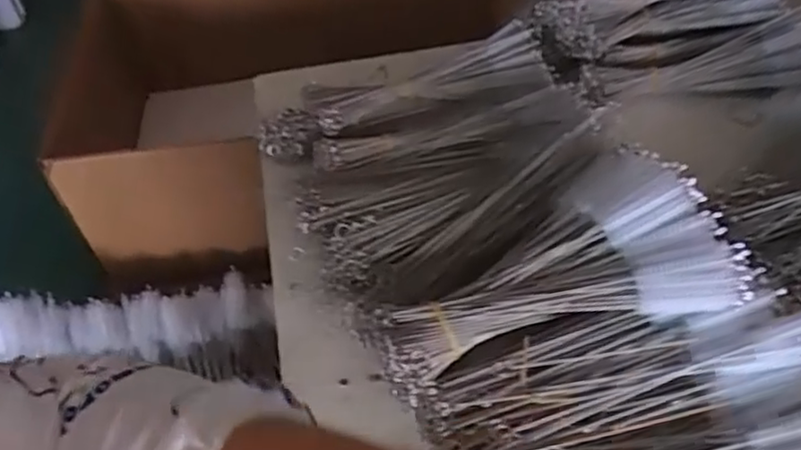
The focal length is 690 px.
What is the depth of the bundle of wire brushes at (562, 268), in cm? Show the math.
Endpoints: (393, 316), (722, 242)
True size: about 19.9 cm
Size in the image = sqrt((722 - 393)^2 + (316 - 242)^2) = 337 px
Depth = focal length * true size / size in the image = 690 * 19.9 / 337 = 40.7 cm
